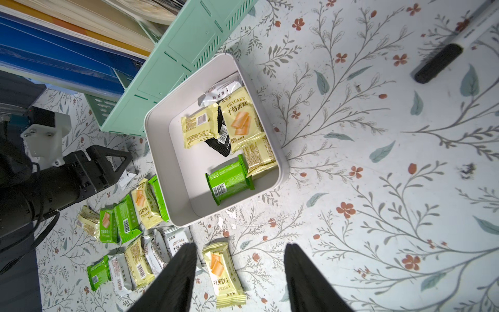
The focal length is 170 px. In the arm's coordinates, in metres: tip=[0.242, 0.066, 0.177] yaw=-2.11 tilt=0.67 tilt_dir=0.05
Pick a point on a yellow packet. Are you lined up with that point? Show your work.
Yellow packet: at (200, 125)
Where the gripper would land if it went straight down: (290, 200)
Offset right in the image ≈ -0.137 m
Offset up in the image ≈ 0.107 m
Image right, in the arm's axes = (cos(yaw), sin(yaw)) = (cos(-2.11), sin(-2.11)) = (-0.513, -0.858)
Image up, in the arm's axes = (-sin(yaw), cos(yaw)) = (0.858, -0.513)
Move = offset right × image right + offset up × image up = -0.137 × (-0.513, -0.858) + 0.107 × (0.858, -0.513) = (0.162, 0.063) m
Goal = tip + move = (0.242, 0.066) + (0.162, 0.063) = (0.404, 0.129) m
Distance to move = √(0.162² + 0.063²) = 0.174 m
Lined up (within 0.02 m)? 0.174 ≥ 0.02, so no
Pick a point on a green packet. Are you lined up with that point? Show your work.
Green packet: at (129, 231)
Where the gripper would land if it went straight down: (290, 200)
Offset right in the image ≈ -0.323 m
Offset up in the image ≈ -0.081 m
Image right, in the arm's axes = (cos(yaw), sin(yaw)) = (cos(-2.11), sin(-2.11)) = (-0.513, -0.858)
Image up, in the arm's axes = (-sin(yaw), cos(yaw)) = (0.858, -0.513)
Move = offset right × image right + offset up × image up = -0.323 × (-0.513, -0.858) + (-0.081) × (0.858, -0.513) = (0.096, 0.319) m
Goal = tip + move = (0.242, 0.066) + (0.096, 0.319) = (0.338, 0.385) m
Distance to move = √(0.096² + 0.319²) = 0.333 m
Lined up (within 0.02 m)? 0.333 ≥ 0.02, so no
